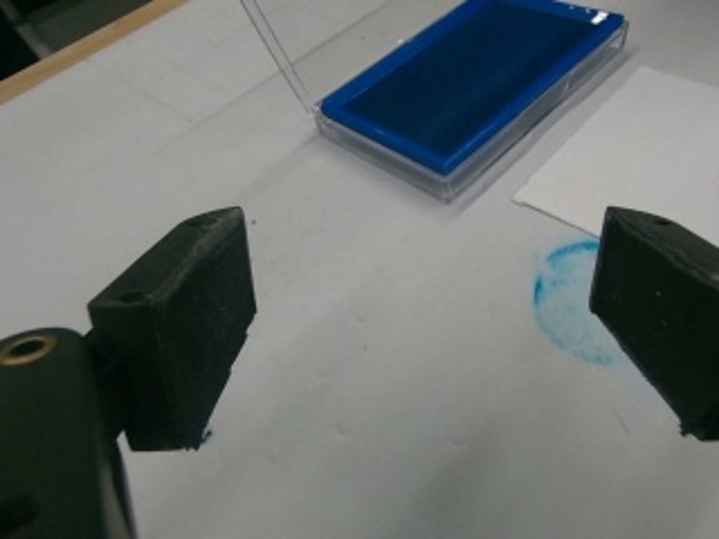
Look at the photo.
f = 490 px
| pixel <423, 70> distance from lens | 0.239 metres. |
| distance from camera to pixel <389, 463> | 0.143 metres. |
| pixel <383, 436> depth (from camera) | 0.148 metres. |
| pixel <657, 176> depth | 0.184 metres. |
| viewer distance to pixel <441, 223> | 0.195 metres. |
